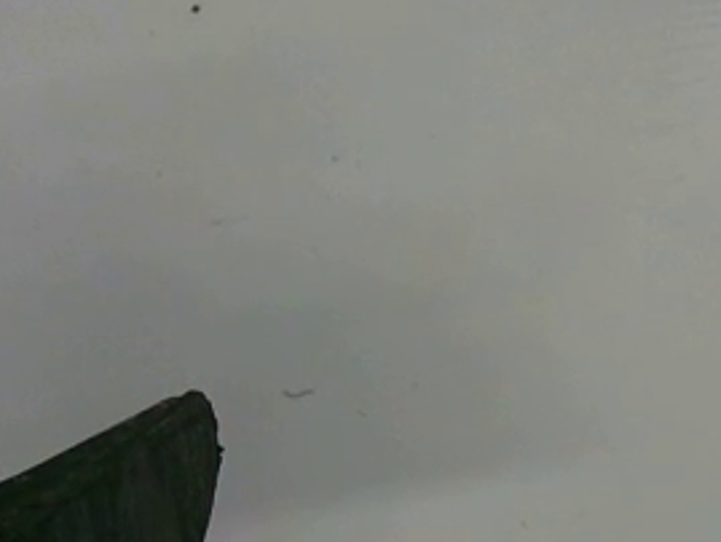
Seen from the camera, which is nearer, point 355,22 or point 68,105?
point 355,22

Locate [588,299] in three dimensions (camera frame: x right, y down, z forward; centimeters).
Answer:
(7.4, 0.9, 33.4)

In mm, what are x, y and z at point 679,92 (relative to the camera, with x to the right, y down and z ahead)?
(99, -56, 315)

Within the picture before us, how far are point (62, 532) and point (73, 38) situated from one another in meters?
0.271

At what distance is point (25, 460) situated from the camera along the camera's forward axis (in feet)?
1.274

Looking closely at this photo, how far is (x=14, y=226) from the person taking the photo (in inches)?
14.66

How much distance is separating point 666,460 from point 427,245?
10.7cm

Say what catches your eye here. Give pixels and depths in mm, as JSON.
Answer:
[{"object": "desk", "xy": [505, 159], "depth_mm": 332}]

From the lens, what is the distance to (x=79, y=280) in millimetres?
371

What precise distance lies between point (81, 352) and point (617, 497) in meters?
0.187

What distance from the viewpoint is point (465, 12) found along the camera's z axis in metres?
0.326

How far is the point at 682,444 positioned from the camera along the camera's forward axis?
0.336m

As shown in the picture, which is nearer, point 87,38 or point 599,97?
point 599,97

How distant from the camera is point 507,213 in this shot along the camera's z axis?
33.5 centimetres

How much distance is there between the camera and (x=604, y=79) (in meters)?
0.320

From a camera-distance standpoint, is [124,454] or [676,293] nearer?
[124,454]

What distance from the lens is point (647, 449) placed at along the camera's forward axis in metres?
0.339

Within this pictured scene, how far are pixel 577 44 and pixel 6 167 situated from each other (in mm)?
189
